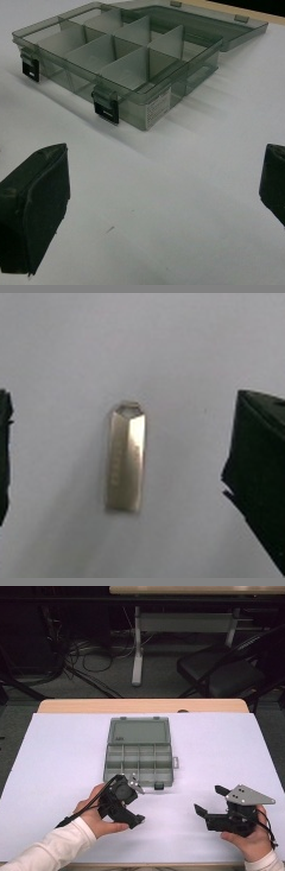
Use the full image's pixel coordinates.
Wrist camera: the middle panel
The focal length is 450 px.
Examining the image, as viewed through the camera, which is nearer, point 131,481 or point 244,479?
point 244,479

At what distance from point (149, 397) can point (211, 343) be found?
32 millimetres

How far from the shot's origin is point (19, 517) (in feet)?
0.501

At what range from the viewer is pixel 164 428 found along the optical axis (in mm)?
165

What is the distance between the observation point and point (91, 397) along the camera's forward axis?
0.162m

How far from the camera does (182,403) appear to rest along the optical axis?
0.550 feet

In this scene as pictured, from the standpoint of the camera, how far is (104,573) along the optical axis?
6.13 inches

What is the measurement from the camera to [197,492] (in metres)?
0.165

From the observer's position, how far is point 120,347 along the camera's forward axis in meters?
0.166

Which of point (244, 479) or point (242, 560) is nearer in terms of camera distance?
point (244, 479)

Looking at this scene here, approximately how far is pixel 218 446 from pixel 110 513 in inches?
1.81

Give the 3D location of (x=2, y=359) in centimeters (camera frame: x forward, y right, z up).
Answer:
(15.8, -5.1, 2.8)

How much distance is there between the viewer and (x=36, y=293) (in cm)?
16.3

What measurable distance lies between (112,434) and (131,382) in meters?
0.021

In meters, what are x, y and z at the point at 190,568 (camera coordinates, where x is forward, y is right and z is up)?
(0.161, 0.016, -0.047)

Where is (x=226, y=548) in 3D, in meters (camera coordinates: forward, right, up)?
(0.164, 0.029, -0.040)

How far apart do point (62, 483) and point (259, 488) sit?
0.079 meters

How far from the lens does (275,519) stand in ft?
0.302

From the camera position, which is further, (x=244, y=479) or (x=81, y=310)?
(x=81, y=310)

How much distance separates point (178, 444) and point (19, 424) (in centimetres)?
5.8
